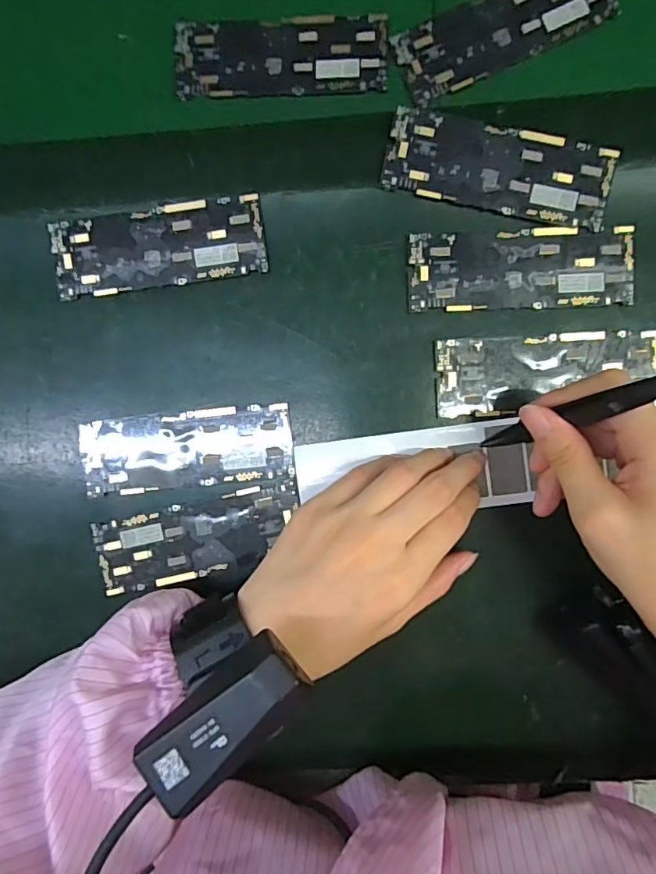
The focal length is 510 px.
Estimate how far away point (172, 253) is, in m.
0.292
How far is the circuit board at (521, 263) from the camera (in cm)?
28.8
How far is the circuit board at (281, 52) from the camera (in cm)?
29.6
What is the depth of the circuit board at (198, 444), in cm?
30.1
